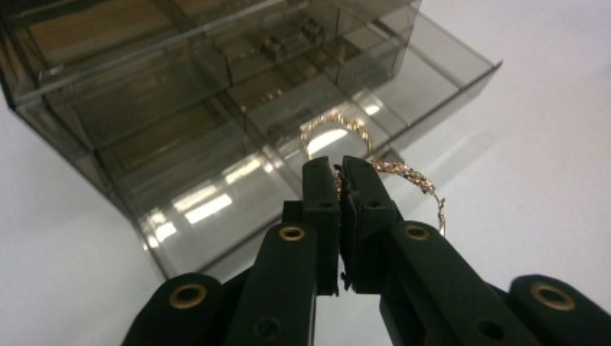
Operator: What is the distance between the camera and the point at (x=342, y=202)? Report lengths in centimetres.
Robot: Looks like 9.2cm.
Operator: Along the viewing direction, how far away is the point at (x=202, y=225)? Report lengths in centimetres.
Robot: I'd estimate 19.7cm.
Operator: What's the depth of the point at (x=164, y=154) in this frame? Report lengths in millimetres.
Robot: About 165mm.
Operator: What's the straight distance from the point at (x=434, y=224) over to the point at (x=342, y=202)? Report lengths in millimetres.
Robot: Looks like 135mm.
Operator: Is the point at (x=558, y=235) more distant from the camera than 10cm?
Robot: yes
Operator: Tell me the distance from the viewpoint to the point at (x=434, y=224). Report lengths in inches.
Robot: Looks like 8.0in.
